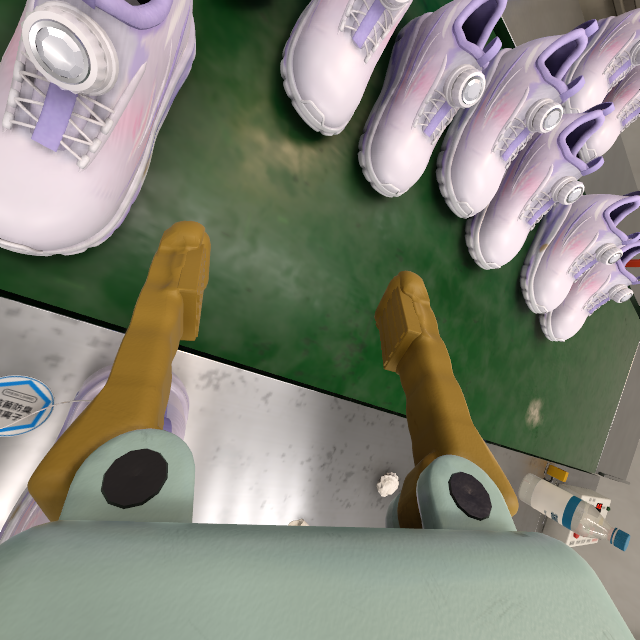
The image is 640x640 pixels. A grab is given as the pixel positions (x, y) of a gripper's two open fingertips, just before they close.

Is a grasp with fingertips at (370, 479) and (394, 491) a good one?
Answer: Yes

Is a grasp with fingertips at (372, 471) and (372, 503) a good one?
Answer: No

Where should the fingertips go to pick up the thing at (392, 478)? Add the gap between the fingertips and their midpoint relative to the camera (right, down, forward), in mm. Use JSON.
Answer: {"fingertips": [[373, 499], [395, 464]], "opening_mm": 58, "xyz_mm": [97, 243, 462]}

